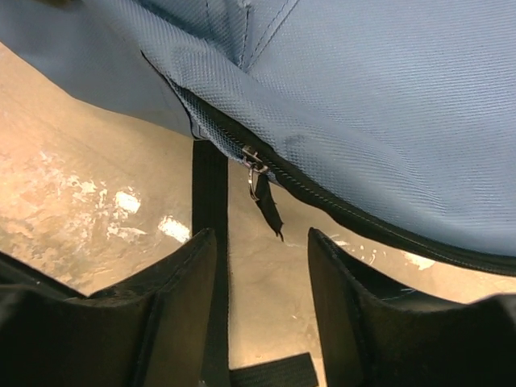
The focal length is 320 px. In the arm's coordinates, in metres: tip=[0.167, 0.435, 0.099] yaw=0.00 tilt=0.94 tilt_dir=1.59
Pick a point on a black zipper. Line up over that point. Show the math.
Black zipper: pixel (301, 187)
Going straight down, the gripper lands at: (264, 230)
Offset right in the image: about 0.014 m
Offset up in the image: about 0.018 m
Image right, in the arm's axes = (cos(yaw), sin(yaw)) = (cos(0.00), sin(0.00)) = (1.000, 0.000)
Image up, in the arm's axes = (-sin(yaw), cos(yaw)) = (0.000, 1.000)
Move = offset right * image right + offset up * image up = 0.014 * (1.000, 0.000) + 0.018 * (0.000, 1.000) = (0.014, 0.018) m
New position = tip + move = (0.167, 0.435) + (0.014, 0.018) = (0.181, 0.453) m
Distance to move = sqrt(0.014^2 + 0.018^2) = 0.023 m
Lined up before moving (within 0.02 m)? 0.023 >= 0.02, so no
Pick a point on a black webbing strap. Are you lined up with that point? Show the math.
Black webbing strap: pixel (294, 371)
Going straight down, the gripper lands at: (264, 230)
Offset right in the image: about 0.023 m
Offset up in the image: about -0.105 m
Image right, in the arm's axes = (cos(yaw), sin(yaw)) = (cos(0.00), sin(0.00)) = (1.000, 0.000)
Image up, in the arm's axes = (-sin(yaw), cos(yaw)) = (0.000, 1.000)
Move = offset right * image right + offset up * image up = 0.023 * (1.000, 0.000) + (-0.105) * (0.000, 1.000) = (0.023, -0.105) m
New position = tip + move = (0.167, 0.435) + (0.023, -0.105) = (0.190, 0.330) m
Distance to move = sqrt(0.023^2 + (-0.105)^2) = 0.107 m
Lined up (within 0.02 m)? 0.107 >= 0.02, so no
